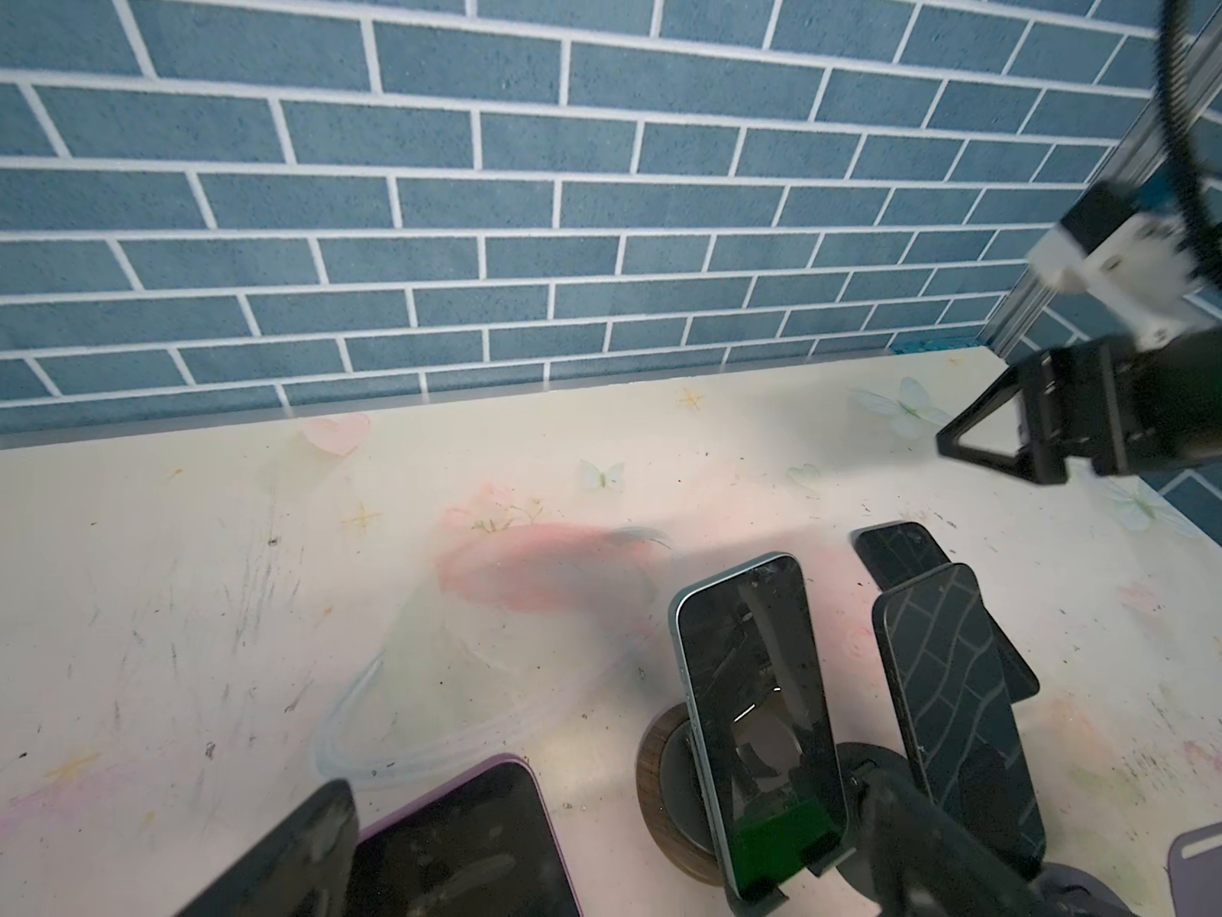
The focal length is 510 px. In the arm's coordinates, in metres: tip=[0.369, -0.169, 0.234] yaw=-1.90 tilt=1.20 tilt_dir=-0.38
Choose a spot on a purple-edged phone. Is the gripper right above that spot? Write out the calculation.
Purple-edged phone: pixel (460, 854)
Spot straight below the gripper: (552, 894)
Offset right in the image ~ -0.033 m
Offset up in the image ~ 0.009 m
Image right, in the arm's axes = (cos(yaw), sin(yaw)) = (cos(-1.90), sin(-1.90)) = (-0.323, -0.946)
Image up, in the arm's axes = (-sin(yaw), cos(yaw)) = (0.946, -0.323)
Move = offset right * image right + offset up * image up = -0.033 * (-0.323, -0.946) + 0.009 * (0.946, -0.323) = (0.019, 0.028) m
Target = tip + move = (0.369, -0.169) + (0.019, 0.028) = (0.388, -0.141) m
Distance to move = sqrt(0.019**2 + 0.028**2) = 0.034 m
Lined up (within 0.02 m)? 0.034 >= 0.02, so no
